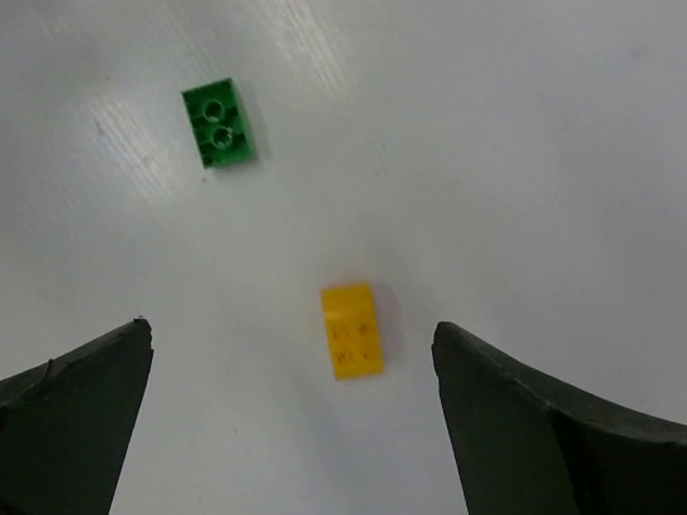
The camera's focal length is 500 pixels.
Q: I'd like to know the width of the green brick. [centimetres] Answer in JSON.
A: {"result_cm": 3.3}
Q: What is the true length of the green brick, not its size in pixels? [centimetres] Answer in JSON.
A: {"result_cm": 4.9}
Q: How far does the green brick lie from the point of view of this shot? [centimetres] Answer in JSON.
A: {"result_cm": 30.1}
